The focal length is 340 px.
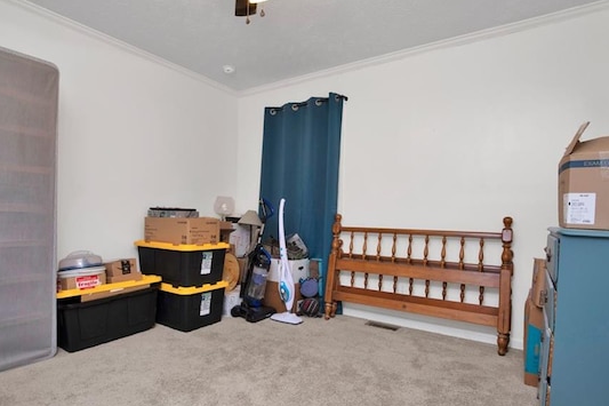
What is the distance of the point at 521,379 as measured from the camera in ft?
6.75

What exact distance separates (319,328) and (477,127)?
81.8 inches

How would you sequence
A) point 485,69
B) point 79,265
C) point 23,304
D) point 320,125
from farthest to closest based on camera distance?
point 320,125, point 485,69, point 79,265, point 23,304

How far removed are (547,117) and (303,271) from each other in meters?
2.31

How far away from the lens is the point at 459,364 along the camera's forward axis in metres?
2.25

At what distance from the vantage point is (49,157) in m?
2.15

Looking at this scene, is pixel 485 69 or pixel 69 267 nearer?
pixel 69 267

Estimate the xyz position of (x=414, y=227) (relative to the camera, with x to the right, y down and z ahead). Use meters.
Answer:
(0.95, 0.21, 3.03)

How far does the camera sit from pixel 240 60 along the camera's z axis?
130 inches

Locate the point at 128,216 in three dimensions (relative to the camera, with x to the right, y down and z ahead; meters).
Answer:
(-1.58, 0.13, 3.01)

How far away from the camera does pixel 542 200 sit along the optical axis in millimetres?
2559

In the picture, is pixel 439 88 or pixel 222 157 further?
pixel 222 157

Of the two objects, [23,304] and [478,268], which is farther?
[478,268]

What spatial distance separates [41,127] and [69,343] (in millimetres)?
1415

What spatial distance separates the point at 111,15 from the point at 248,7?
50.0 inches

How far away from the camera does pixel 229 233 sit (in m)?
3.43

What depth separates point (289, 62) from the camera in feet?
11.0

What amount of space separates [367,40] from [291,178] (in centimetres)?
148

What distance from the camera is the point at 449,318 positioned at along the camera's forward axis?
264 cm

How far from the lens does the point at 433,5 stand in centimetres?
244

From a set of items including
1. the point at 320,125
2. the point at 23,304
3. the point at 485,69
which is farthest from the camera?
the point at 320,125

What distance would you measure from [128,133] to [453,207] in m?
2.87

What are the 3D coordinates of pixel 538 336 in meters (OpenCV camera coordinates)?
(1.30, 0.75, 1.93)
